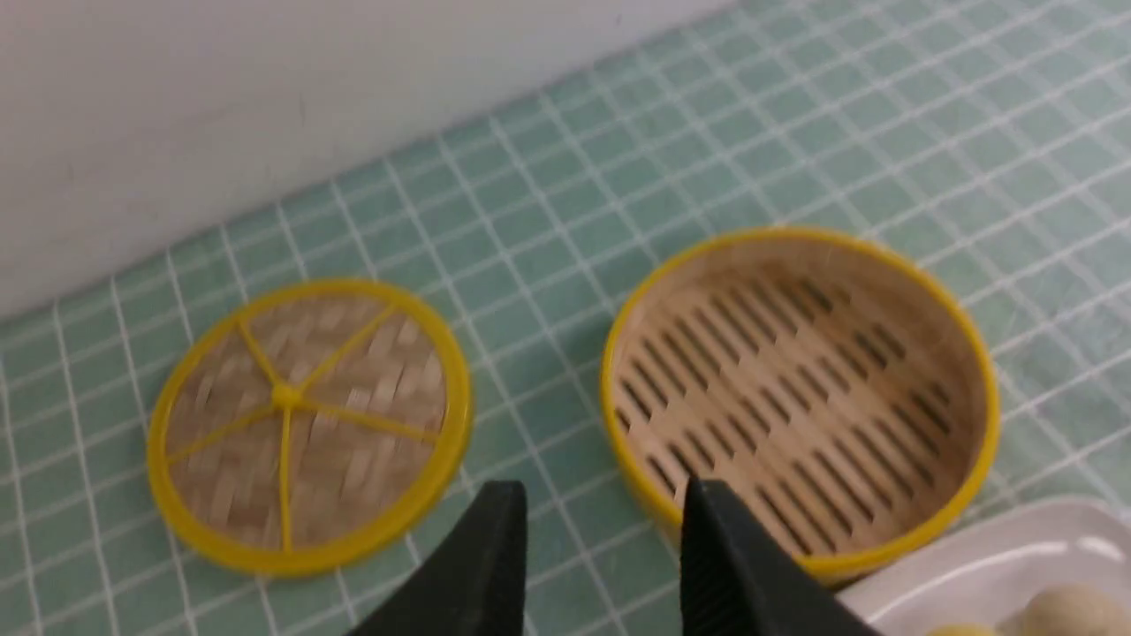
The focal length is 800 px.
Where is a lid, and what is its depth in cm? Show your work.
Location: (306, 424)
Endpoints: (151, 491), (466, 365)
Apparent size = √((466 - 151)² + (491 - 365)²) = 339 px
Actual size ≈ 22.2 cm
Depth = focal length · actual size / apparent size = 800 · 22.2 / 339 = 52.4 cm
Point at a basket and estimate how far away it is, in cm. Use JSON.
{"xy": [963, 353], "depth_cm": 46.5}
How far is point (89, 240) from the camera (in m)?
0.621
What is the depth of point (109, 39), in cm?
49.9
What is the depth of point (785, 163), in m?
0.620
